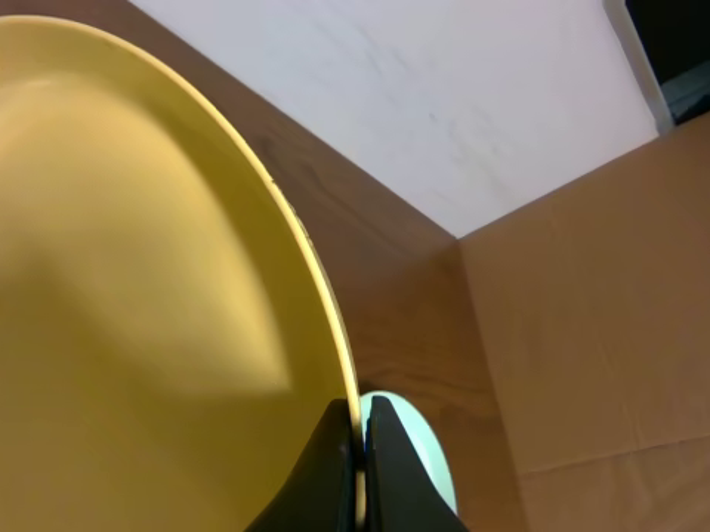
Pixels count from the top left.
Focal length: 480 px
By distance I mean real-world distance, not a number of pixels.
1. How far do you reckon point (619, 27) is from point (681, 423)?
Approximately 0.476m.
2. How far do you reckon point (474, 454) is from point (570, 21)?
Approximately 0.540m.
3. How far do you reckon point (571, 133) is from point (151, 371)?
Approximately 0.705m.
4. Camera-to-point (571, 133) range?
Approximately 0.690m.
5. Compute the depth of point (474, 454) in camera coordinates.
Approximately 0.615m.
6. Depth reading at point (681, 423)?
Approximately 0.566m.
